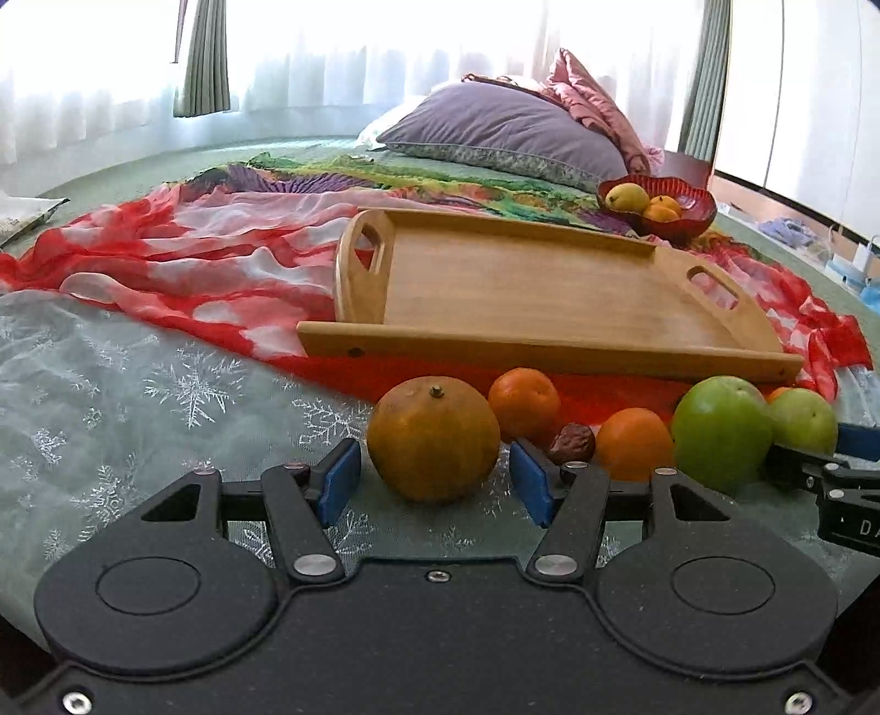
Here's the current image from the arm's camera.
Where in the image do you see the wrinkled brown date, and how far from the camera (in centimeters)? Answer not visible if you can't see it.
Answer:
(573,441), 16.3 cm
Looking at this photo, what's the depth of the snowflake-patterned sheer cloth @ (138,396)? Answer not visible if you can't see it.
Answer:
About 17.0 cm from the camera.
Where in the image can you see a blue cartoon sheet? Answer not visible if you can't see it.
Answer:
not visible
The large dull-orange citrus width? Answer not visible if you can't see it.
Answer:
About 4.8 cm.
